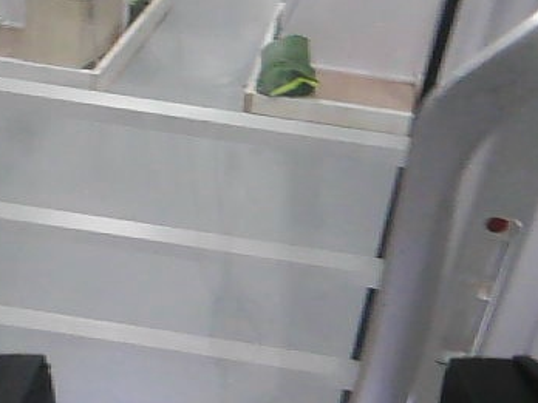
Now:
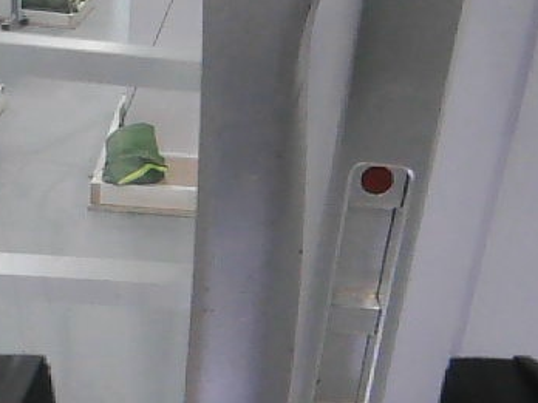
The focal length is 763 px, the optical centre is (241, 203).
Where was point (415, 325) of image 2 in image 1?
[511, 312]
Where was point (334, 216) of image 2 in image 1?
[466, 245]
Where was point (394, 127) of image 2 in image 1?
[512, 197]
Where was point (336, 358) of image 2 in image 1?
[456, 327]
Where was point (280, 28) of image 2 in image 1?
[448, 175]
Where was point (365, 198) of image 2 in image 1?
[487, 234]
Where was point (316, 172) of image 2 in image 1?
[457, 218]
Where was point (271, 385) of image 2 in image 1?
[417, 345]
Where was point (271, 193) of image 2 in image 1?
[431, 248]
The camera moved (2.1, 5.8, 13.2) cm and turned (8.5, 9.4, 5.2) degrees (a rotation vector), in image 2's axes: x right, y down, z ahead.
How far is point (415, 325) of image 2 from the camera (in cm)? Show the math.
Match in image 1: (511, 312)
Lens distortion: small
Corrected for the turn = (511, 312) rotated by (-8.5, -9.4, -5.2) degrees = (396, 404)
Parallax in y = 404 - 325 = 79 px
Pixels from centre = 404 - 203 = 201 px
Depth = (focal length * move down - pixels from centre * move ahead) / parallax = (763 * 5.8 - 201 * 13.2) / 79 = (4425.4 - 2653.2) / 79 = 1772.2 / 79 = 22.4 cm
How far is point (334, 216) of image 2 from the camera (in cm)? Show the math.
Match in image 1: (466, 245)
Lens distortion: small
Corrected for the turn = (466, 245) rotated by (-8.5, -9.4, -5.2) degrees = (346, 342)
Parallax in y = 342 - 216 = 126 px
Pixels from centre = 342 - 203 = 139 px
Depth = (focal length * move down - pixels from centre * move ahead) / parallax = (763 * 5.8 - 139 * 13.2) / 126 = (4425.4 - 1834.8) / 126 = 2590.6 / 126 = 20.6 cm
